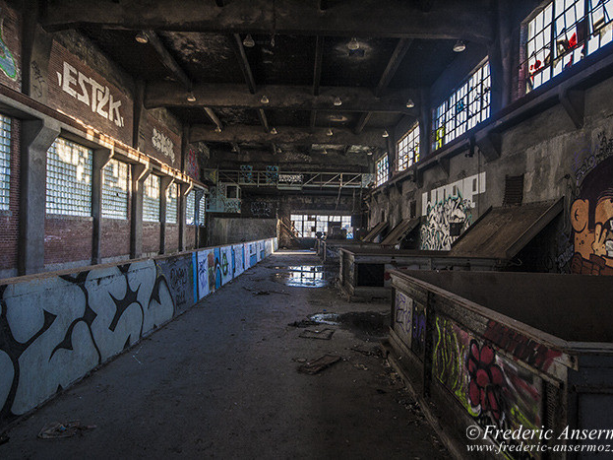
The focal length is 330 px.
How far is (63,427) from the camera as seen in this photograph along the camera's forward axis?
8.45 feet

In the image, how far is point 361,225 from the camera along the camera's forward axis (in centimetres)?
2699

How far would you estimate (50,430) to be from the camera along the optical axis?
2518 millimetres

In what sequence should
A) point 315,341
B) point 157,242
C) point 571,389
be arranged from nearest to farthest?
point 571,389 → point 315,341 → point 157,242

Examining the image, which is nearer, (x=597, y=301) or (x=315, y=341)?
(x=597, y=301)

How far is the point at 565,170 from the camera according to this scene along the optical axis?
20.4ft

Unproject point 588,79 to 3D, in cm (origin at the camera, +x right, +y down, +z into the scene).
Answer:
(460, -245, 538)

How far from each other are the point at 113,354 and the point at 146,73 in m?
12.4

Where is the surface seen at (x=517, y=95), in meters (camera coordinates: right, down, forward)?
(5.19, -3.33, 8.12)

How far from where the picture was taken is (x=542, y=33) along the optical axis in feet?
24.1

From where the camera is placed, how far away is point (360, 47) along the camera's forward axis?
10.8m

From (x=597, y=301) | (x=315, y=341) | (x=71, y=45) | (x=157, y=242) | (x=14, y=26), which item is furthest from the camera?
(x=157, y=242)

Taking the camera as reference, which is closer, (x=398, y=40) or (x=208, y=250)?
(x=208, y=250)

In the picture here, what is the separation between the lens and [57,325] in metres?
3.16

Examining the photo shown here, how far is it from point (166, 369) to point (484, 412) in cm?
327

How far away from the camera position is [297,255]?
21118 millimetres

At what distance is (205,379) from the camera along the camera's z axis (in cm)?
354

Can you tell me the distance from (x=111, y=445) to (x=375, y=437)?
6.57 ft

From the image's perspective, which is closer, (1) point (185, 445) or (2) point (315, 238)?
(1) point (185, 445)

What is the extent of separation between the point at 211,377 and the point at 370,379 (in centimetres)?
178

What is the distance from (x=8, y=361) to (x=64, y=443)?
2.74 ft

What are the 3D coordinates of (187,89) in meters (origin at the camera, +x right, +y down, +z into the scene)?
(-4.87, -5.74, 13.22)

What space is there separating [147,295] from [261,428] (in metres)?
3.19
